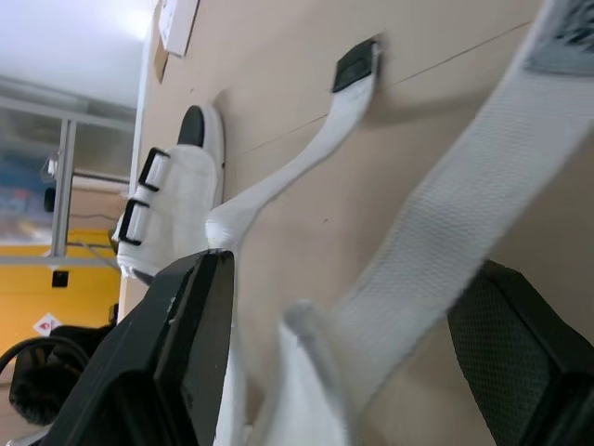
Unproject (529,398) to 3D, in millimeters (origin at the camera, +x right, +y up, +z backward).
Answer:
(40, -30, -63)

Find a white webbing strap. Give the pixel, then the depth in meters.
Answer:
[437,242], 0.081 meters

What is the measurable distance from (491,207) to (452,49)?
0.07 meters

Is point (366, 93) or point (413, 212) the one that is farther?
point (366, 93)

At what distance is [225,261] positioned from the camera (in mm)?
88

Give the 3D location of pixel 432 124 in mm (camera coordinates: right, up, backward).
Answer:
(44, 33, -120)

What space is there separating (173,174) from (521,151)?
0.25 metres

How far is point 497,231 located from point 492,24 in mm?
70

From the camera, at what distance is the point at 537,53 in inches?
3.47

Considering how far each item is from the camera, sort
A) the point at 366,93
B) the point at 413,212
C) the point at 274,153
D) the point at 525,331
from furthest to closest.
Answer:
1. the point at 274,153
2. the point at 366,93
3. the point at 413,212
4. the point at 525,331

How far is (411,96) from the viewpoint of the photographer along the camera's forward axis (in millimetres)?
132

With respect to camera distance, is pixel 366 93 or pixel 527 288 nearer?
pixel 527 288

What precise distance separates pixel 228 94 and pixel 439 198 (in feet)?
0.91

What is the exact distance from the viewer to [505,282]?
2.88 inches

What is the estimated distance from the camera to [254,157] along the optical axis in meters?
0.26

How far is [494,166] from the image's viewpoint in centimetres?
8.3

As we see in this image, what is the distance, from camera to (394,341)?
7.8cm

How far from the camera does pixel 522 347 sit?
0.07 meters
